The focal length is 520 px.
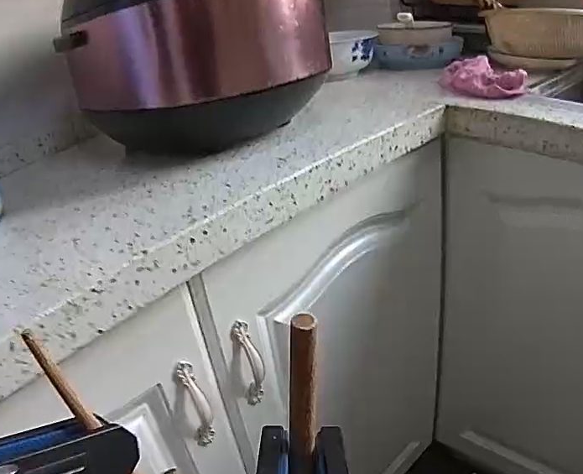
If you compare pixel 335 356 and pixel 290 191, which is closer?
pixel 290 191

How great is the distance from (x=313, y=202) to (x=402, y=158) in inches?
7.54

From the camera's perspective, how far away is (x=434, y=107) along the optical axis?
64.8cm

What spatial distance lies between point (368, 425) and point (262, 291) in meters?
0.39

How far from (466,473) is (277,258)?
751mm

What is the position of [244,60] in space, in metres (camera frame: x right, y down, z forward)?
(-0.045, -0.174, 0.487)

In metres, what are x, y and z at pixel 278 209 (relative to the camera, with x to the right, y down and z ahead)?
(-0.012, -0.025, 0.474)

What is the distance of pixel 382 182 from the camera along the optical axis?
62.5cm

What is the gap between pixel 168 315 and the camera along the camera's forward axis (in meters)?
0.43

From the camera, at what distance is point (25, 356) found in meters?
0.32

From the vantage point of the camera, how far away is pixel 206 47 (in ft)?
1.56

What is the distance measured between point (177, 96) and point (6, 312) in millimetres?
269

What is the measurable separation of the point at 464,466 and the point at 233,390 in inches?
28.08

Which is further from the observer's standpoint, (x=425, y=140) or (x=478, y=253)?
(x=478, y=253)

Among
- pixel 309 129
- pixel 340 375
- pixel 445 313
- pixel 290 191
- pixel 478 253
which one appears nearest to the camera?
pixel 290 191

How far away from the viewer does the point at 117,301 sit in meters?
0.37

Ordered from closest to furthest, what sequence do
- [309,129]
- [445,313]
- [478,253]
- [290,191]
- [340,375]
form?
[290,191] → [309,129] → [340,375] → [478,253] → [445,313]

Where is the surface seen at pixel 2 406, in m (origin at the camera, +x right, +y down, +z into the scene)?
(-0.212, 0.117, 0.321)

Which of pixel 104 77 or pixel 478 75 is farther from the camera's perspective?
pixel 478 75

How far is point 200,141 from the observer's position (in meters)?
0.55

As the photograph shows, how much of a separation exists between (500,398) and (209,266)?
0.65m

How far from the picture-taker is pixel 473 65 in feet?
2.39

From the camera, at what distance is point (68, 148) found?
0.76 metres
